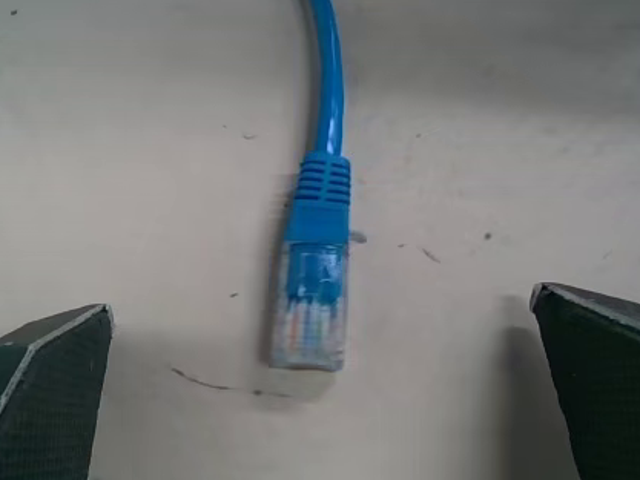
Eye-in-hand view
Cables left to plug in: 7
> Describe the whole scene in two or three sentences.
A blue network cable with a clear plastic plug lies on a pale, slightly marked surface. Two dark gripper fingers reach in from the lower left and lower right, on either side of the plug.
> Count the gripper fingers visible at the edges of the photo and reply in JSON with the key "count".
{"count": 2}
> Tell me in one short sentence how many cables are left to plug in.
There are 7 cables left to plug in.
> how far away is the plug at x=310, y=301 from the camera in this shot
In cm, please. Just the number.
9.9
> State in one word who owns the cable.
Unknown
